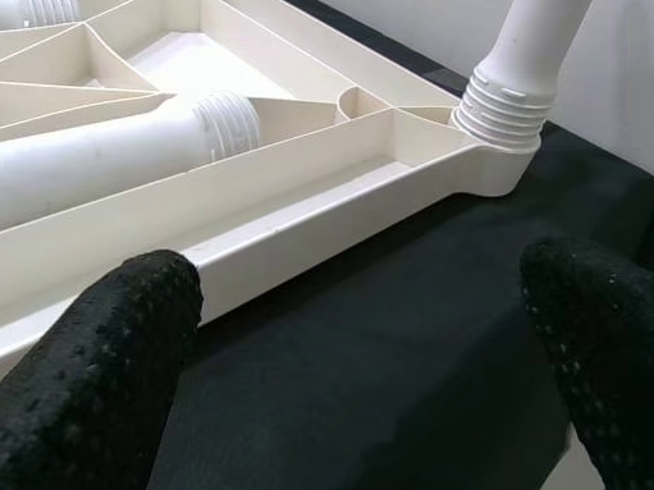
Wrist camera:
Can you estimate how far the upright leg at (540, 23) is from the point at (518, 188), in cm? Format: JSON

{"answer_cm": 10.3}

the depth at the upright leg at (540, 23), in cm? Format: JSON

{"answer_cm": 27.1}

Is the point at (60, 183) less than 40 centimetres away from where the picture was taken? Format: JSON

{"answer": true}

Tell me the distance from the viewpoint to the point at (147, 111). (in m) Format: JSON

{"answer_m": 0.259}

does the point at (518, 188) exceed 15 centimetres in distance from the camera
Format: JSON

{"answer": true}

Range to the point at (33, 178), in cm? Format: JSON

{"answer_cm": 19.4}

